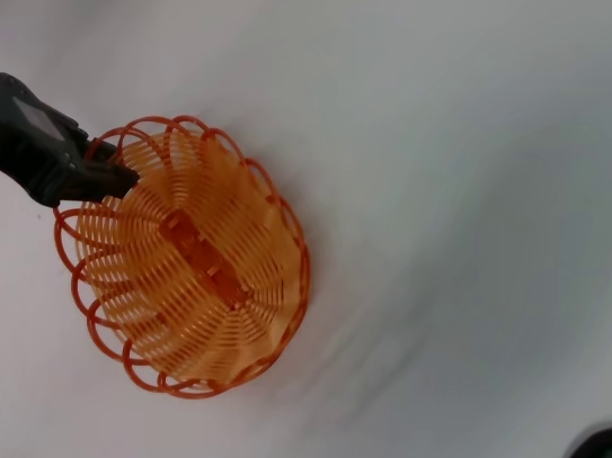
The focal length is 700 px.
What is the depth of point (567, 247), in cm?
32.4
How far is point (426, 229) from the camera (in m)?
0.34
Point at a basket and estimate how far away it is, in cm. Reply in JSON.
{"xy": [192, 263], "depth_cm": 32.1}
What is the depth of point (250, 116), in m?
0.36
